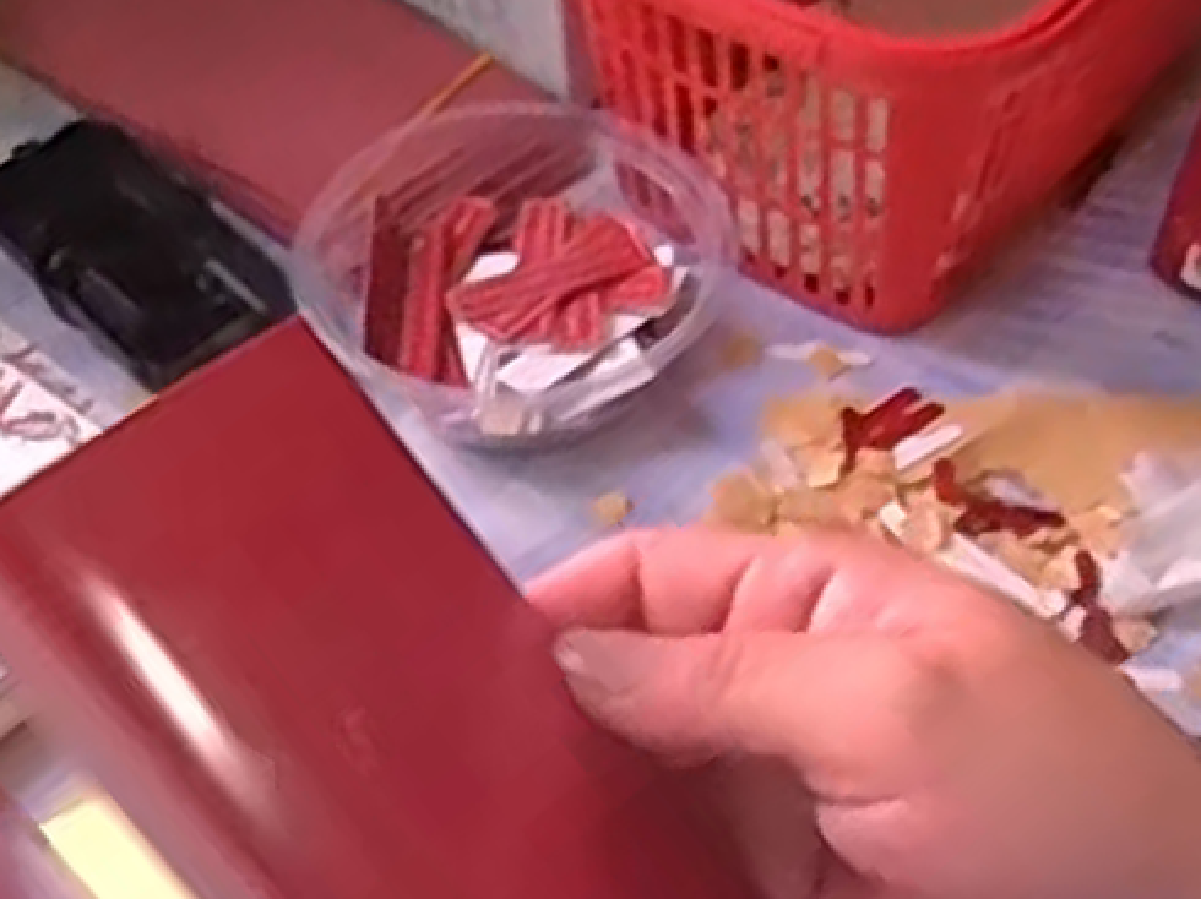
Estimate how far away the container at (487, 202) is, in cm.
48.4
